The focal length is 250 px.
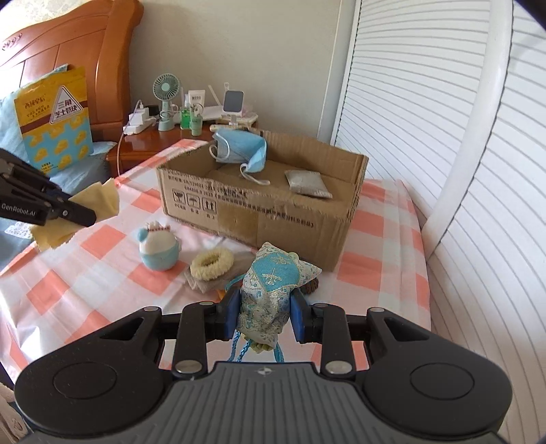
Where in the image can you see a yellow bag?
(55, 116)

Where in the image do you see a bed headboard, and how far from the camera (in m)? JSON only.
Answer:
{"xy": [105, 68], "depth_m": 0.653}

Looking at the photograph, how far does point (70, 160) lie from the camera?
63.1cm

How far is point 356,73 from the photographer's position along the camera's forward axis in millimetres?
760

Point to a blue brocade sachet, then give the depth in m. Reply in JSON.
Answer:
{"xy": [273, 283], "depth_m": 0.133}

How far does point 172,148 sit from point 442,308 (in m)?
0.65

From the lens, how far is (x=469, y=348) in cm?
25.2

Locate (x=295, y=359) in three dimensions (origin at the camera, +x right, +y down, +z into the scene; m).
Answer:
(0.029, 0.115, 0.213)

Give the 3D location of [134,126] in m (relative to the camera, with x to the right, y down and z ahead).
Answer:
(-0.467, -0.390, 0.778)

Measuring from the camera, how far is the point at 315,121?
3.397 feet

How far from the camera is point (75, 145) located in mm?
628

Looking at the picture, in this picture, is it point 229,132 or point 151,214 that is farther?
point 229,132

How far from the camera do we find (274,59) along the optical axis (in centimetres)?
85.9

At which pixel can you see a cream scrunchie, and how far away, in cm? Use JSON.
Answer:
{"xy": [212, 261], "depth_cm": 27.0}

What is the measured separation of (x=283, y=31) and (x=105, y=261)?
1.02m

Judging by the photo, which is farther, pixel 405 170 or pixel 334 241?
pixel 405 170

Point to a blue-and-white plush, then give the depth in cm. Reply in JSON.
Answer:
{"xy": [159, 246], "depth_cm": 25.9}

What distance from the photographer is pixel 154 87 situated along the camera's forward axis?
74.2 cm

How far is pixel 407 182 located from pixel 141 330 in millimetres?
599

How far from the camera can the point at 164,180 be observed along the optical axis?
31.7 centimetres

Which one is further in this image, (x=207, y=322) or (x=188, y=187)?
(x=188, y=187)

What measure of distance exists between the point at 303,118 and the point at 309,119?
0.03 m
